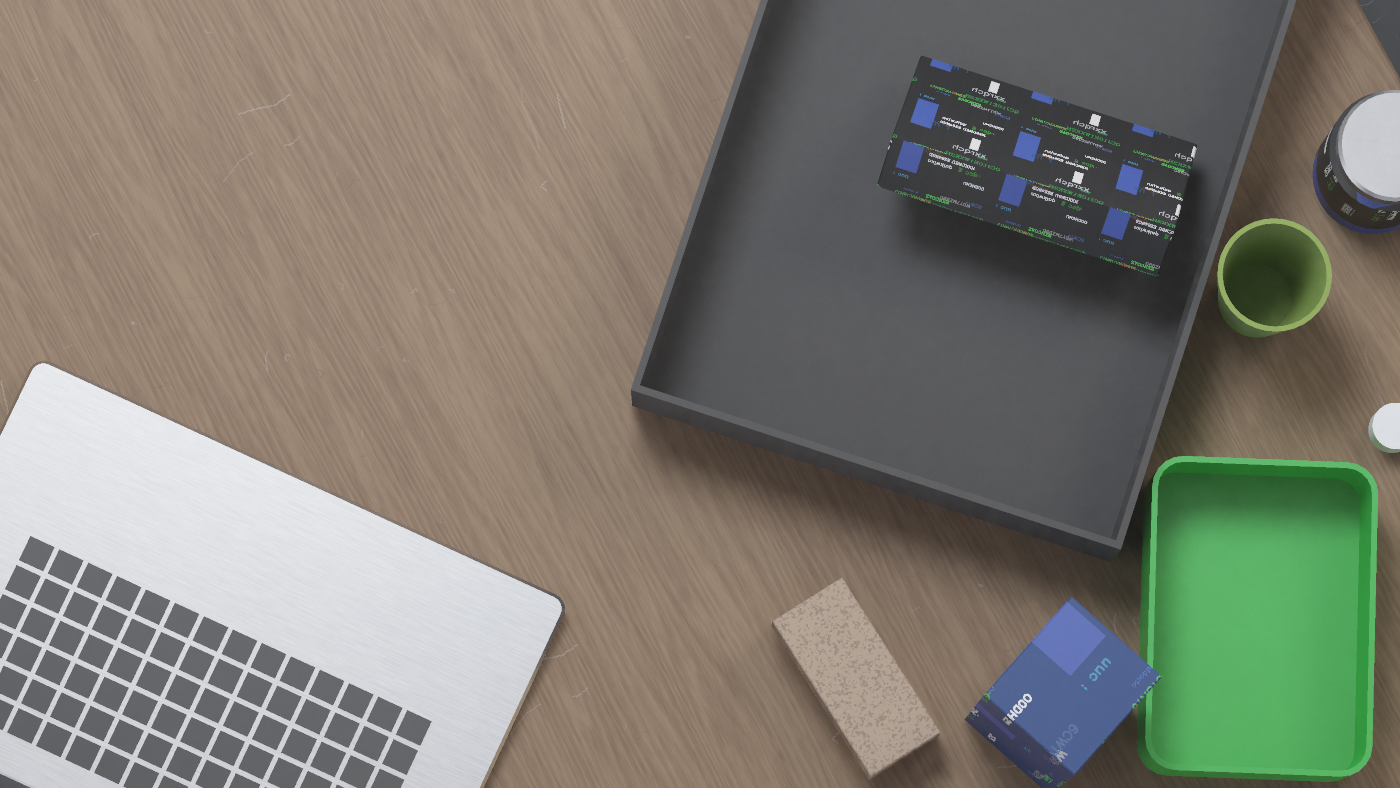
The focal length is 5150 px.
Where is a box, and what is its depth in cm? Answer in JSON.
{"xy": [1038, 166], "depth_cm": 301.4}
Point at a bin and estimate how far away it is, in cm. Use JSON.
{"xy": [1258, 618], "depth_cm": 305.8}
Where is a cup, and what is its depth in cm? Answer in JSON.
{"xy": [1272, 278], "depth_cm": 308.3}
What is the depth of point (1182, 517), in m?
3.066
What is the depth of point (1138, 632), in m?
3.060
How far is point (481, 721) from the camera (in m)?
3.041
